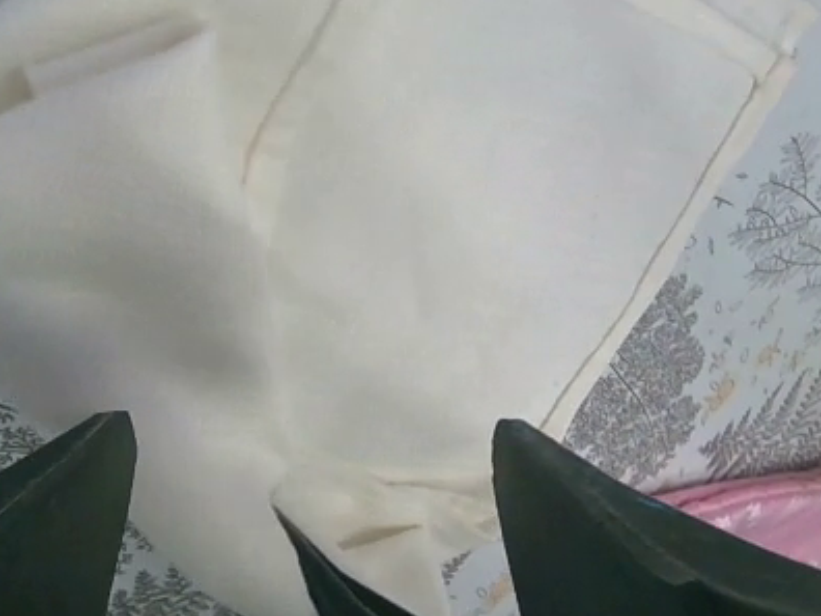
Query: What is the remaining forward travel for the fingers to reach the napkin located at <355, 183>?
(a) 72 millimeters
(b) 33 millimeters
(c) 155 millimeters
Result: a
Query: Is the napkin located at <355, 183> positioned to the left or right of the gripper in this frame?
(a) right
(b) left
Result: a
